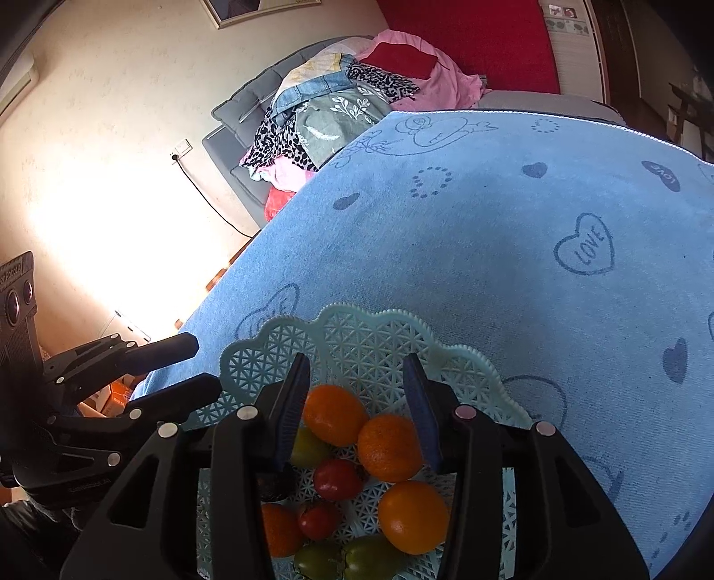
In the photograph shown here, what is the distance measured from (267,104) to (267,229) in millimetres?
1523

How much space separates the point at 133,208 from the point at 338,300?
175.5cm

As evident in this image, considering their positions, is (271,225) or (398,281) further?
(271,225)

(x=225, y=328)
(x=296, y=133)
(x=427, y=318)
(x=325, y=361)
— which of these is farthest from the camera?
(x=296, y=133)

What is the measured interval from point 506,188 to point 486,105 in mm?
1662

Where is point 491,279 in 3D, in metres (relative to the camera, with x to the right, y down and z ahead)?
(0.105, -0.010, 0.192)

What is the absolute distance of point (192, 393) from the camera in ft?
0.37

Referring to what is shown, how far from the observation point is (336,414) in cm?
14.3

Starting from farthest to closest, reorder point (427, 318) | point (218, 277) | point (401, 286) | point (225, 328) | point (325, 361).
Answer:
point (218, 277) → point (225, 328) → point (401, 286) → point (427, 318) → point (325, 361)

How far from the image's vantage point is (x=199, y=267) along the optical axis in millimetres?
1681

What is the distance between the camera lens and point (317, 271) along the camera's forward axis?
0.885ft

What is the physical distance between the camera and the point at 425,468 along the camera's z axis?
132 millimetres

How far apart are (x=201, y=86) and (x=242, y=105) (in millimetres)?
401

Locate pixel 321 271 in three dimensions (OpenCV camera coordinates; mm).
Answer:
(-32, -21, 268)

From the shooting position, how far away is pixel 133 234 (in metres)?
1.28

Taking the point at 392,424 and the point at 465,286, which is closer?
the point at 392,424

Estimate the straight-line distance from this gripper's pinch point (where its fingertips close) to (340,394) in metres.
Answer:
0.03

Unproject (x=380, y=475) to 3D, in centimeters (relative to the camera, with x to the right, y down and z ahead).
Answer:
(1.4, 9.3, 11.7)

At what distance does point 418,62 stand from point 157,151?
5.630 ft

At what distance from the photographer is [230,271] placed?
1.121 feet

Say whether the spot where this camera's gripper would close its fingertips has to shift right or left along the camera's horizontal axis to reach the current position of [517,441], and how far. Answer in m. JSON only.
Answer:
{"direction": "right", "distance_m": 0.049}

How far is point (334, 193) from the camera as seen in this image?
1.170 ft

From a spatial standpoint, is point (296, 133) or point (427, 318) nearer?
point (427, 318)

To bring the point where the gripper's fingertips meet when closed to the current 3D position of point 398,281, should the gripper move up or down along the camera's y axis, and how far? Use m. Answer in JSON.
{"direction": "up", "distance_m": 0.046}

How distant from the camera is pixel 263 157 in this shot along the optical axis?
1324mm

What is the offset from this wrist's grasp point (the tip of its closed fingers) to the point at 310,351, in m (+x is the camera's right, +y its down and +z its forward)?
(-0.028, 0.001, 0.042)

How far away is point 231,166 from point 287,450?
5.792ft
